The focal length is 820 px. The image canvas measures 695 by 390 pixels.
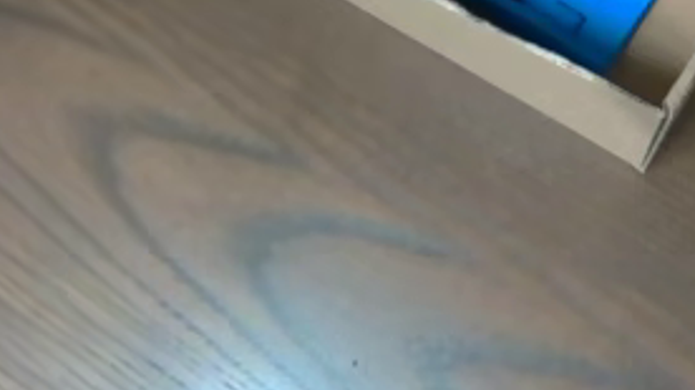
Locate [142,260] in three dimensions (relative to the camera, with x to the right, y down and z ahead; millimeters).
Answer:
(-93, 31, 394)

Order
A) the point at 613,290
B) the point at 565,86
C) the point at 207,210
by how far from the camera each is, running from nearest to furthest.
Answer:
the point at 565,86 → the point at 613,290 → the point at 207,210

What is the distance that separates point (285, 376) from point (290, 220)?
7.0cm

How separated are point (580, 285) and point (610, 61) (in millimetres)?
98

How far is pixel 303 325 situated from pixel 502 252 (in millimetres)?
94

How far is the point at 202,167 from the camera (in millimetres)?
394

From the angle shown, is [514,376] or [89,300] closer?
[514,376]

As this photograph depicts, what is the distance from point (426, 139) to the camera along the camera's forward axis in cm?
36.8

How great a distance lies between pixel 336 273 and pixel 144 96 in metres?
0.128

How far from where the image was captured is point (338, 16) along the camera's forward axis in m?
0.389

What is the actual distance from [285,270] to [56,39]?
0.166m

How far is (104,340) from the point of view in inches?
15.43

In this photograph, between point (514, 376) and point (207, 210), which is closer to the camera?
point (514, 376)

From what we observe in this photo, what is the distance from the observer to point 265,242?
38.0cm

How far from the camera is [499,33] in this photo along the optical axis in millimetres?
272

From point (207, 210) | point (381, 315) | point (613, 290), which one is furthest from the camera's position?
point (207, 210)

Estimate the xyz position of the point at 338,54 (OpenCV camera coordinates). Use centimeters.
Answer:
(-0.3, -6.5, 38.6)

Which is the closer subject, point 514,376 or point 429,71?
point 514,376

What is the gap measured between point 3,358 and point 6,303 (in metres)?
0.026

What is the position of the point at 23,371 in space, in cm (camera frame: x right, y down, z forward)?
(-14.8, 8.2, 40.0)

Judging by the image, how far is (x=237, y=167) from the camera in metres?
0.389

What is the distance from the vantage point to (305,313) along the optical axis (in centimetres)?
36.9

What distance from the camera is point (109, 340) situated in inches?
15.41
